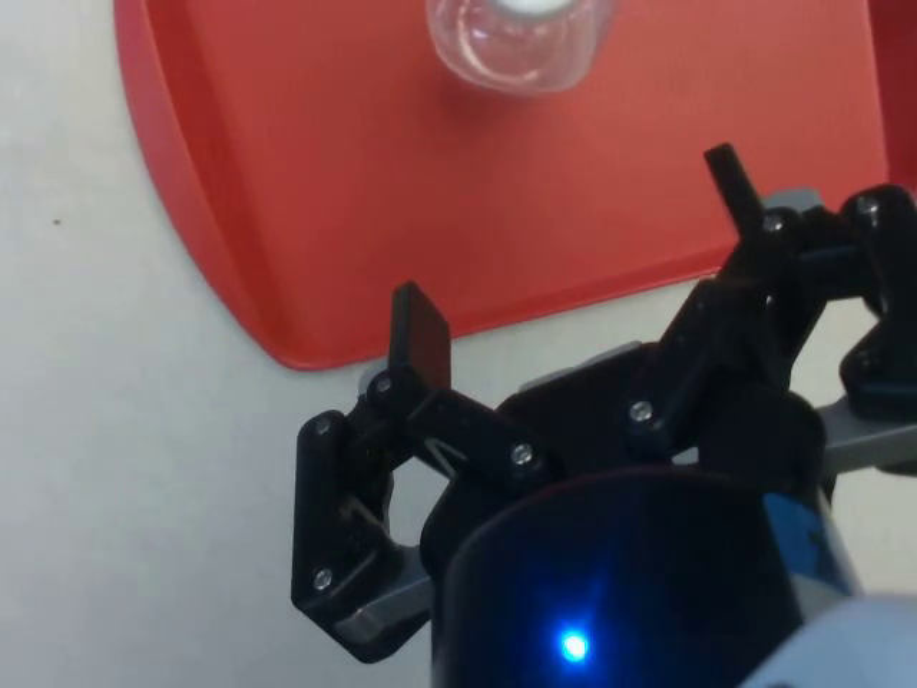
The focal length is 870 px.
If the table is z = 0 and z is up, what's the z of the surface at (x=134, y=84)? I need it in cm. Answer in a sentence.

Its height is 3.1 cm.

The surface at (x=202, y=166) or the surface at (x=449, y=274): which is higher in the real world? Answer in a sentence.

It's the surface at (x=202, y=166).

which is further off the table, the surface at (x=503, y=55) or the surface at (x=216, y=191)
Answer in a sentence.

The surface at (x=503, y=55) is higher.

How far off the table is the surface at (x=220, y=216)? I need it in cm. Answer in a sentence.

It's 2.7 cm up.

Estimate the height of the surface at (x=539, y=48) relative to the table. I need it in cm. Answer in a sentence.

Its height is 18.5 cm.

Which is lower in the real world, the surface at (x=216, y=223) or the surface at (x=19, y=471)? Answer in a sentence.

It's the surface at (x=19, y=471).

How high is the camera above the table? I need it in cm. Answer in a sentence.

It's 46.5 cm up.

